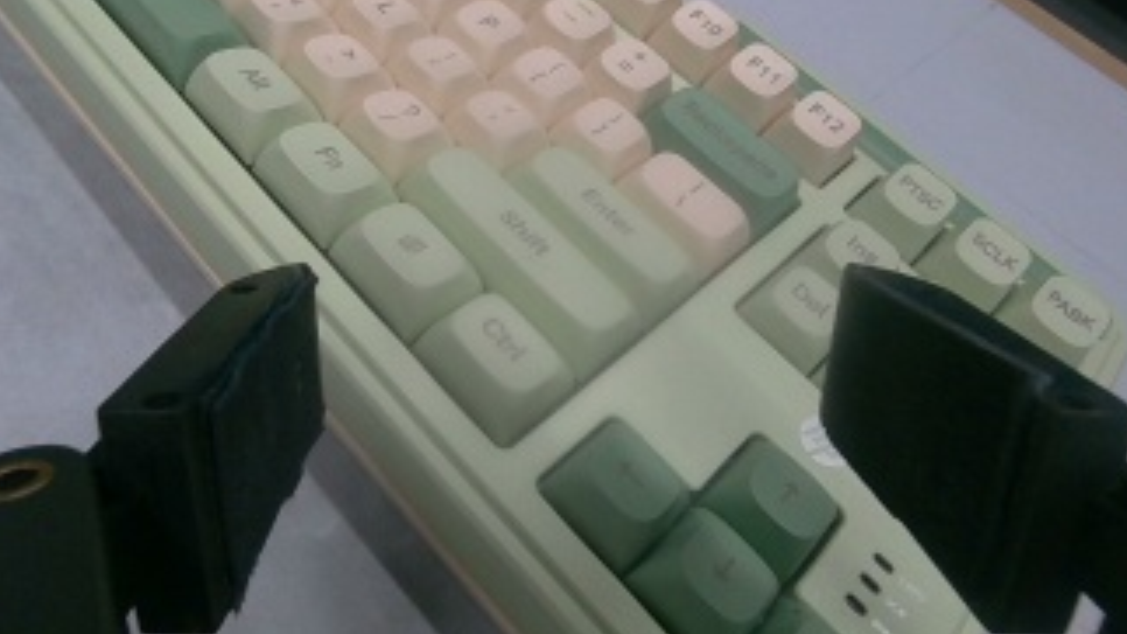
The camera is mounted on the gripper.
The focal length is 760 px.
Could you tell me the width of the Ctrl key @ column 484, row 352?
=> 0.022 m
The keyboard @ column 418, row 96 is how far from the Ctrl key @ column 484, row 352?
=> 0.064 m
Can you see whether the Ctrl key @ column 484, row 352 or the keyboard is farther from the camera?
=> The keyboard
